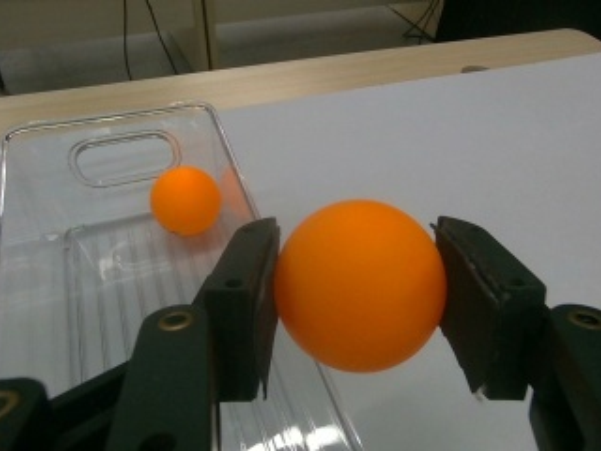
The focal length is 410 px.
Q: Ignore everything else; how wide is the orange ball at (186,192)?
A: 3.8 centimetres
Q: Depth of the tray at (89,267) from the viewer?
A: 23.1 centimetres
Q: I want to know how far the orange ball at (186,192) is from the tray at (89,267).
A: 7.2 centimetres
